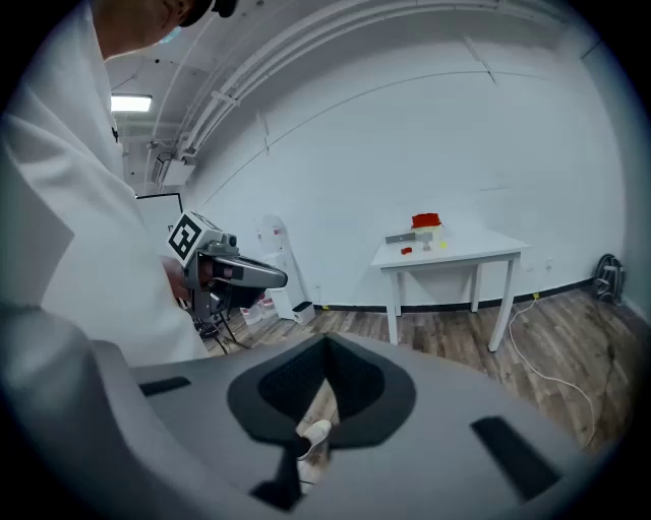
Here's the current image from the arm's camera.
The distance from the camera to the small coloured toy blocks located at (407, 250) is 0.85 m.
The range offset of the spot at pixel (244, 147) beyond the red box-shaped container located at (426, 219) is 0.82 m.
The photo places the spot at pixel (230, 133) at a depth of 1.75 m.
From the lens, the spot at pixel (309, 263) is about 1.76 m away.
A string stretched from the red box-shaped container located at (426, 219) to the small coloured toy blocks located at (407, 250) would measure 0.27 m.
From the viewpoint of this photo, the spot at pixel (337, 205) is 1.41 m away.
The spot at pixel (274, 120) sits 1.41 m from the camera.
